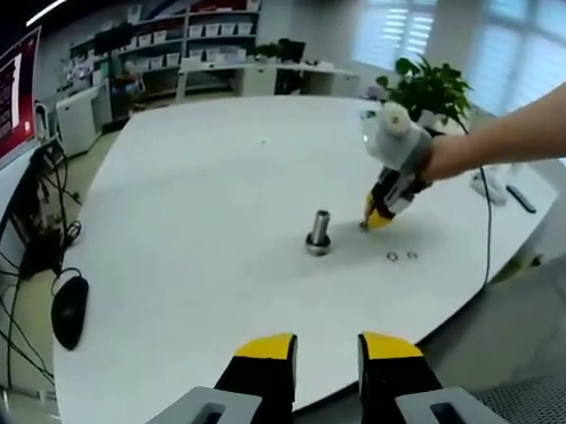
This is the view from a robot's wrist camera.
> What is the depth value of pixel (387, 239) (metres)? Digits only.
0.382
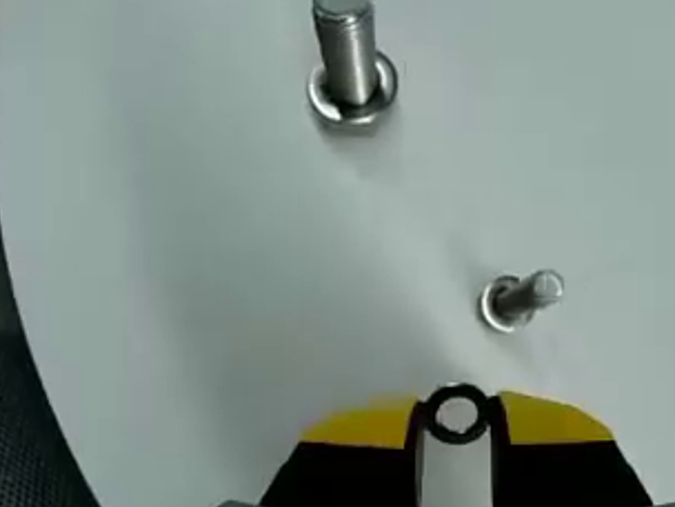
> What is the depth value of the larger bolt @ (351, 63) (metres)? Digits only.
0.150
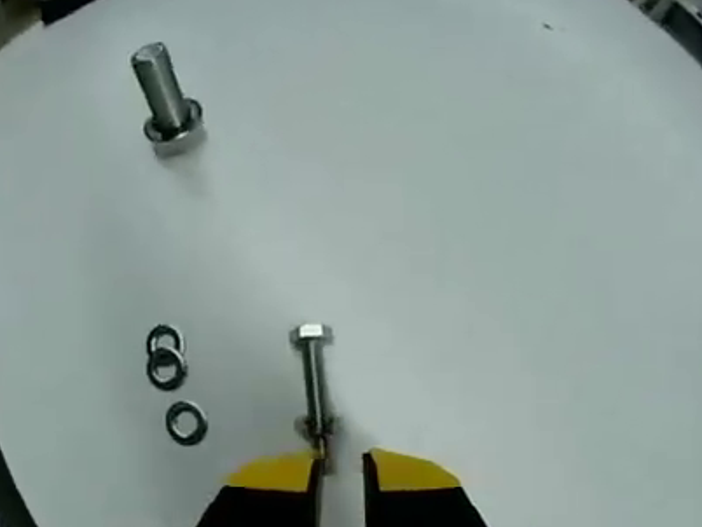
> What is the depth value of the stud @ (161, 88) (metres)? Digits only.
0.153
